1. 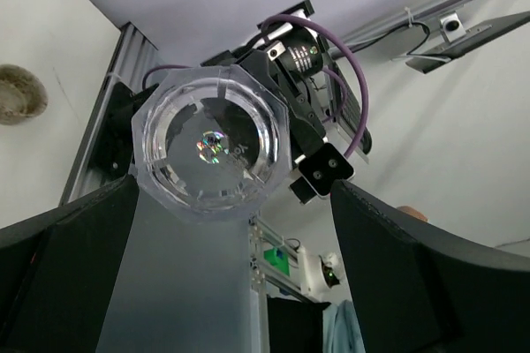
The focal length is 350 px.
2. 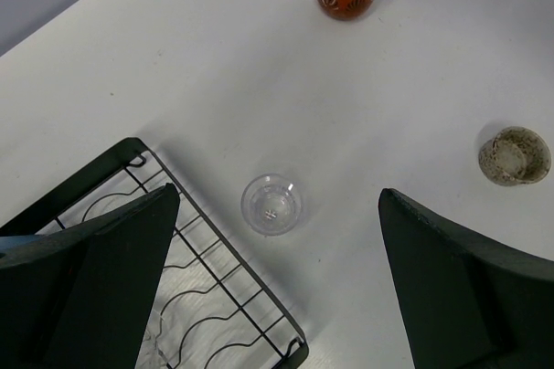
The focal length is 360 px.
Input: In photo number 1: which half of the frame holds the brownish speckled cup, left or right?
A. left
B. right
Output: A
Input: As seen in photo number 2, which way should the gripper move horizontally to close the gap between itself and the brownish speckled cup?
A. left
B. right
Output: B
